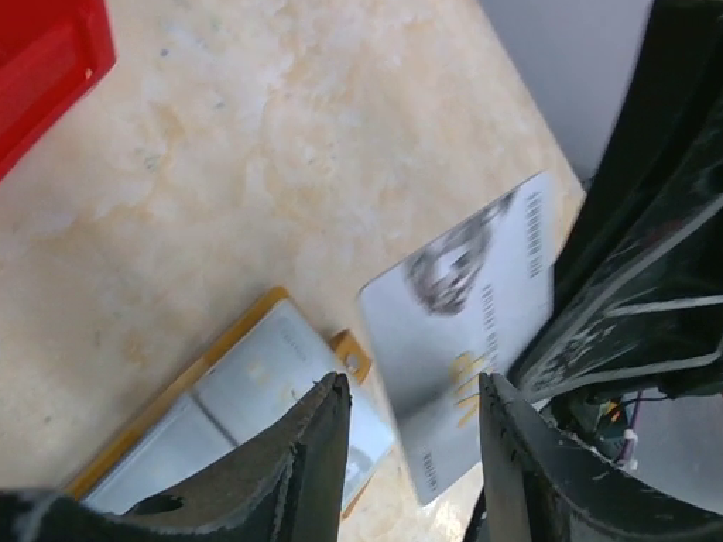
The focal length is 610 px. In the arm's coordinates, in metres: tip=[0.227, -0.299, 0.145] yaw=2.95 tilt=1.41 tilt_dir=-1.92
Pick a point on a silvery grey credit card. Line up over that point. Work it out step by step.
Silvery grey credit card: pixel (461, 325)
Going straight down, the gripper lands at: (412, 388)
Error right in the picture ≈ 0.001 m
Error up in the picture ≈ 0.011 m
Picture right, in the arm's axes = (cos(yaw), sin(yaw)) = (cos(2.95), sin(2.95)) = (-0.982, 0.190)
Picture up, in the arm's axes = (-sin(yaw), cos(yaw)) = (-0.190, -0.982)
Move = error right * picture right + error up * picture up = 0.001 * (-0.982, 0.190) + 0.011 * (-0.190, -0.982) = (-0.003, -0.011) m
Goal = tip + move = (0.227, -0.299) + (-0.003, -0.011) = (0.224, -0.310) m
Distance to move = sqrt((-0.003)^2 + (-0.011)^2) = 0.011 m
Lined up before the move (within 0.02 m)? 0.011 < 0.02, so yes
